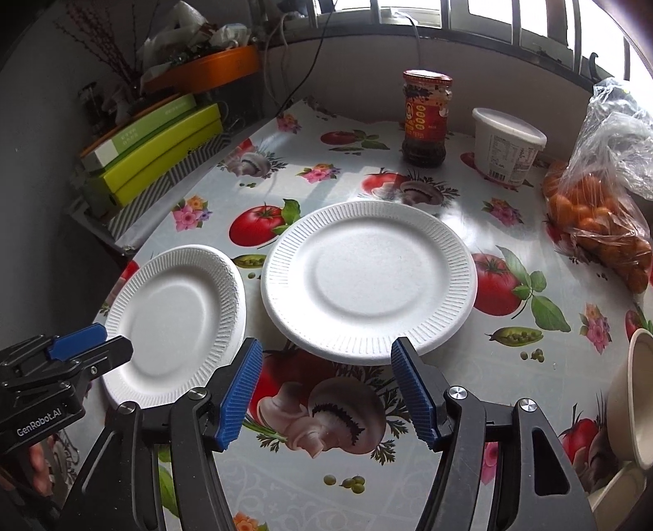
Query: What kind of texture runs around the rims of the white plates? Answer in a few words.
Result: Fine ridges or fluting
Query: Please report the distance between the lens and the tub at pixel <508, 144>. (in centimeters) Answer in JSON.
Result: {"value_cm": 23.9}
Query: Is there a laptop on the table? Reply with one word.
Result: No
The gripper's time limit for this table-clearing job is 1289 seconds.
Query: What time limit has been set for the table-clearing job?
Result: The time limit is 1289 seconds.
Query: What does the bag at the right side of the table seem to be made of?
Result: It seems to be made of clear, thin plastic.
